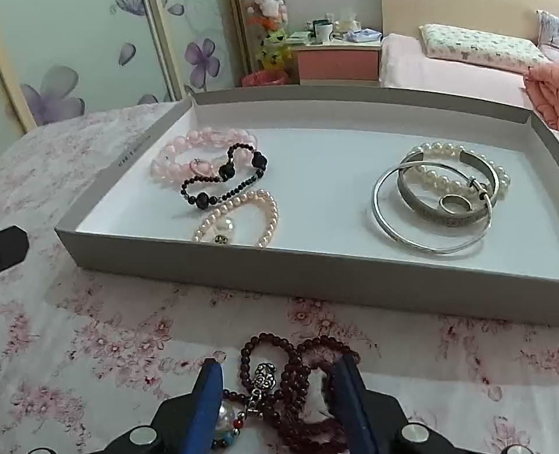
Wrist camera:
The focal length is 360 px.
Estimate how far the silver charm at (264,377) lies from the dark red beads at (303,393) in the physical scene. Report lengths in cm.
1.9 cm
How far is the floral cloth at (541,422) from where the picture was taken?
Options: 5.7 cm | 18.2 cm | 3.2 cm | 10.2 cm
10.2 cm
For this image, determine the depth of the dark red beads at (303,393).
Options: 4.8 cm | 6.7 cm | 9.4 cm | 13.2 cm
13.2 cm
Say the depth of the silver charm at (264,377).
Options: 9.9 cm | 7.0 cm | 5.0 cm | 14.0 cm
14.0 cm
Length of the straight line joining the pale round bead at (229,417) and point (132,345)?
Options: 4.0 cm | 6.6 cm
6.6 cm
